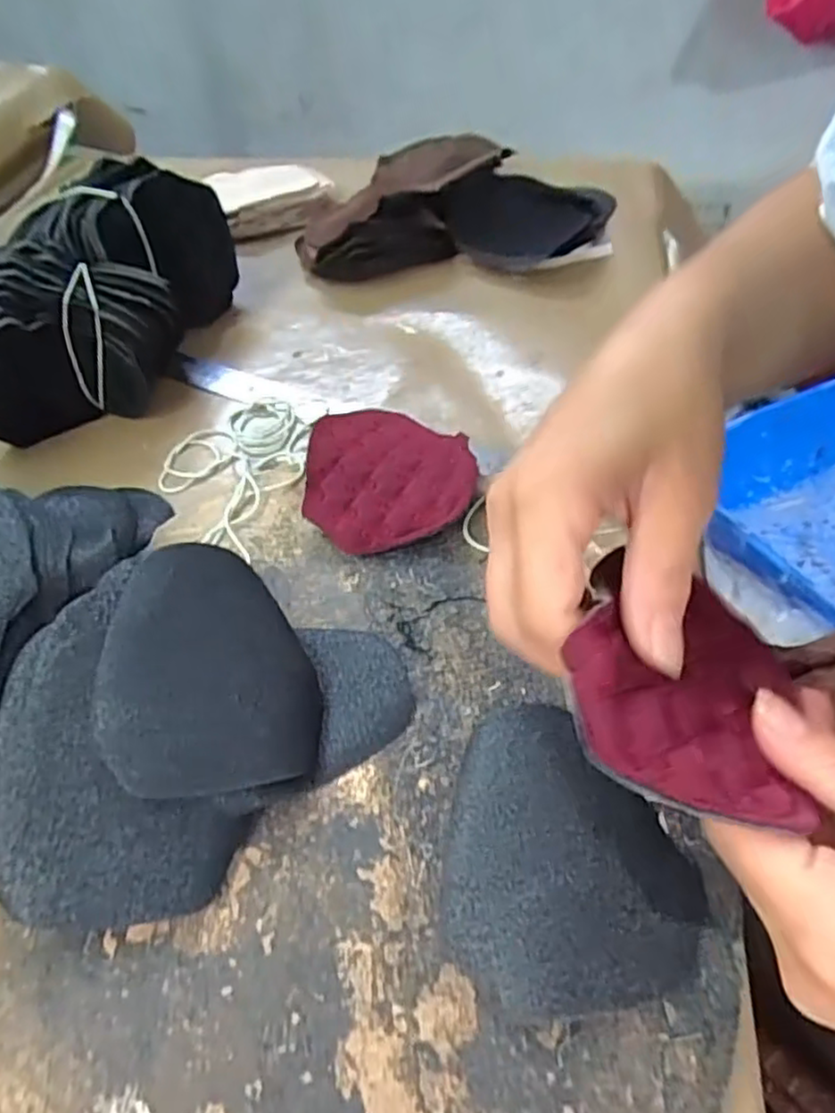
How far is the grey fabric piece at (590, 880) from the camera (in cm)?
25.6
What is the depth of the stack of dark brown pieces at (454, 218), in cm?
58.2
